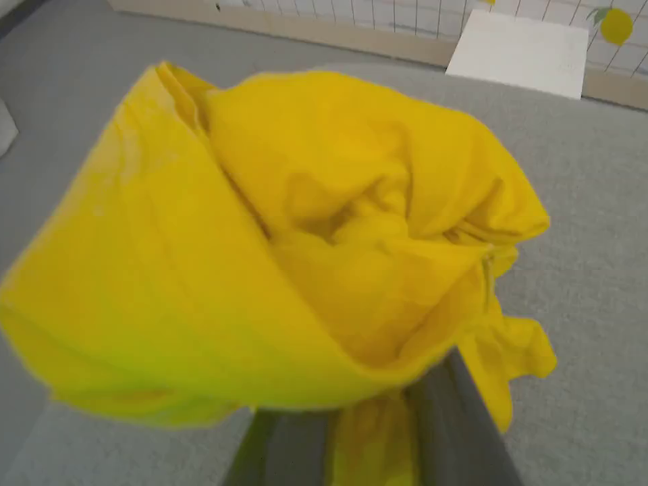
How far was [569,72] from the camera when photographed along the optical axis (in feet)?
1.580

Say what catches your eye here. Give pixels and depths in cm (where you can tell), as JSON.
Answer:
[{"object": "garment", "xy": [266, 236]}, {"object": "white flat board", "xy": [516, 50], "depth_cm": 52.5}]

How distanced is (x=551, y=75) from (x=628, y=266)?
1.634ft

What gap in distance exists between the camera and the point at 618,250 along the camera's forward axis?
149 millimetres

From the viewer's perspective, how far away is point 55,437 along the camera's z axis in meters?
0.191

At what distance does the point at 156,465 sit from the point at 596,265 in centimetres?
23.4

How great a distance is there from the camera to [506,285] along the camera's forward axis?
154mm

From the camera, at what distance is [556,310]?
14.4cm

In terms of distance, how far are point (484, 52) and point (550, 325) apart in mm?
575

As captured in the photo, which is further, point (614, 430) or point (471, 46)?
point (471, 46)

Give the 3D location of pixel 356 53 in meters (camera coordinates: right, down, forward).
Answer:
(0.085, -0.498, 0.836)

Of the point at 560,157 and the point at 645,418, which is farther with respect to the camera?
the point at 560,157

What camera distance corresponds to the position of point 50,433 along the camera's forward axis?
193 mm

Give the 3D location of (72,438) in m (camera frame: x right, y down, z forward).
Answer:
(-0.134, 0.105, 0.186)

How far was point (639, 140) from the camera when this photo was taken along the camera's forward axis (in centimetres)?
17.8

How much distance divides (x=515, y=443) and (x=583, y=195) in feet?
0.440

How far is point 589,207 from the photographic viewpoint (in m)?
0.163

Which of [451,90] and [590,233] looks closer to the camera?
[590,233]
